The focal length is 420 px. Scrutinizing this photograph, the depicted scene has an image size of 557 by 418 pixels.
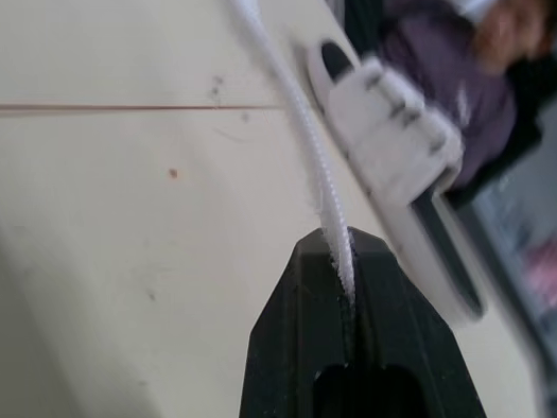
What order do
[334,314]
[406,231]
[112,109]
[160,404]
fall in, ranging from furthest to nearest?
[406,231]
[112,109]
[160,404]
[334,314]

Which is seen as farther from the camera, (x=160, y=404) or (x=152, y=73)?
(x=152, y=73)

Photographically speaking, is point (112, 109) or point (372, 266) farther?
point (112, 109)

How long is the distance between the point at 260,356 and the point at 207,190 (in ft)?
0.38

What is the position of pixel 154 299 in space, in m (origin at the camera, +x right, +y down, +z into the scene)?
(-0.035, 0.026, 0.120)

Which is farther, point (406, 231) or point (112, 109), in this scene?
point (406, 231)

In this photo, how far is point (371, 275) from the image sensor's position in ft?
0.23

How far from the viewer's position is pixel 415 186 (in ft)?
1.03

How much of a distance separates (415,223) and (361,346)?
0.880 feet

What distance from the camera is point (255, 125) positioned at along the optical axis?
8.90 inches

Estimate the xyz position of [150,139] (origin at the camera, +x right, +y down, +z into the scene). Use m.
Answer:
(-0.047, -0.026, 0.157)

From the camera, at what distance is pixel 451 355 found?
0.06 metres

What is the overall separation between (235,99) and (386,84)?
14.2cm

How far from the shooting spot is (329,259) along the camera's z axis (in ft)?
0.24

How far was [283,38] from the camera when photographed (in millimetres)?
338

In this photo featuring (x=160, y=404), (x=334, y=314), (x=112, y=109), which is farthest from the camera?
(x=112, y=109)

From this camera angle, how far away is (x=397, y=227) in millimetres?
321

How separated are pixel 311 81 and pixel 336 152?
0.07 metres

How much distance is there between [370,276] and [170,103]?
13.3 centimetres

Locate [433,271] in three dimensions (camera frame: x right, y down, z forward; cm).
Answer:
(11.7, 4.7, 31.1)

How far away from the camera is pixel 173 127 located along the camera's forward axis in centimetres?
17.2

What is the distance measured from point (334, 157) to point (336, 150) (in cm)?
1.1

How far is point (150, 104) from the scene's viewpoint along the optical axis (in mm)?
166
